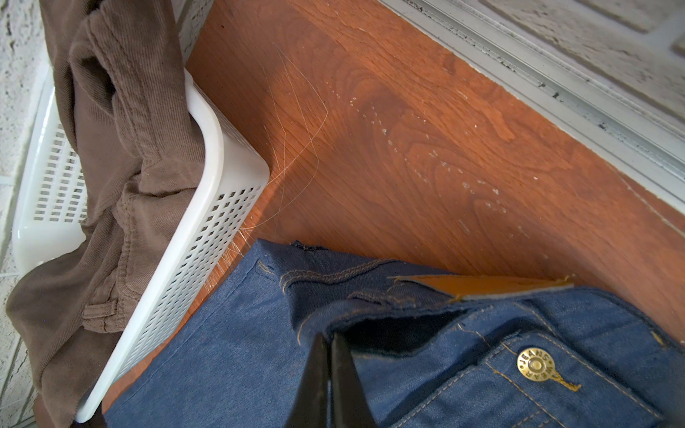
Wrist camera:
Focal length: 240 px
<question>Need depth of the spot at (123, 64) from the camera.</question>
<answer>13.0 centimeters</answer>
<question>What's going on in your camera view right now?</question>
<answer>My gripper is at the blue denim lying on a reddish-brown wood-look surface, next to a white basket with a brown garment hanging over it.</answer>
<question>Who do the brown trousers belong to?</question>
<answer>I can't tell from the photo.</answer>
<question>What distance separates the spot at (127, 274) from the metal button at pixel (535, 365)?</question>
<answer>32.8 centimeters</answer>
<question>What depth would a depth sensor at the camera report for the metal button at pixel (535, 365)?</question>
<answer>15.4 centimeters</answer>
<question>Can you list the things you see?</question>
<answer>Blue jeans, brown clothing, a white plastic basket, a wood-look surface, gripper tips.</answer>
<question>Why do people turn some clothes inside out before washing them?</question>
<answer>It helps protect the outer side from fading and wear.</answer>
